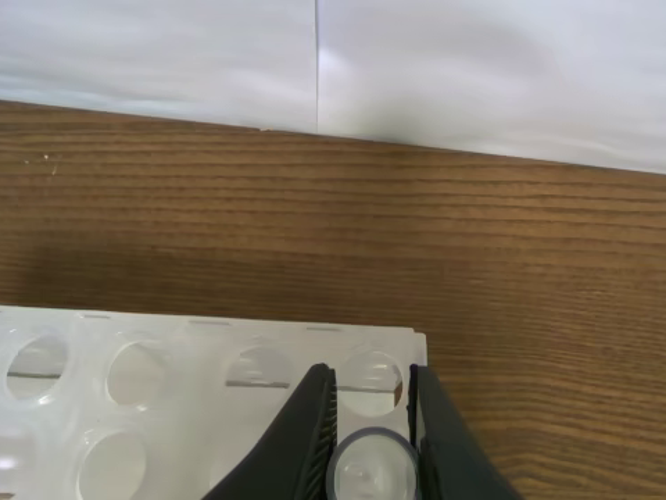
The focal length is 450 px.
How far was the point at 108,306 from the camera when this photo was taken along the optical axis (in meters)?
0.228

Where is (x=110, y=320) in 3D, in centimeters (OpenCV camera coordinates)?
(-6.0, 1.9, 12.8)

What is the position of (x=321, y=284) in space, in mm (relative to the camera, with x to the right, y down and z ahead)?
(-5, 17, 234)

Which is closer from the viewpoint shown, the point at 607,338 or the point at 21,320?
the point at 21,320

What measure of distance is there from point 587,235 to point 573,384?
89 mm

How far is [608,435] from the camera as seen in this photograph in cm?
20.1

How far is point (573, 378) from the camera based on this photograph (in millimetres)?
213

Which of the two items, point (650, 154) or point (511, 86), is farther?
point (650, 154)

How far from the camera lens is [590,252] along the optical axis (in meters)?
0.246

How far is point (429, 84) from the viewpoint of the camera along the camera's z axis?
23.7 cm

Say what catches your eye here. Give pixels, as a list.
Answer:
- clear test tube [371, 465]

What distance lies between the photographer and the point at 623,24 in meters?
0.196

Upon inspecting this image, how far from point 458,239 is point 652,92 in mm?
128

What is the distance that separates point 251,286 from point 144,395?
0.113 meters

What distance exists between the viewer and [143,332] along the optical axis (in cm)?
12.6

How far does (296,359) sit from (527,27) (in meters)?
0.185

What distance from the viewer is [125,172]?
0.869 feet

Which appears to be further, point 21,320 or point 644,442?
point 644,442
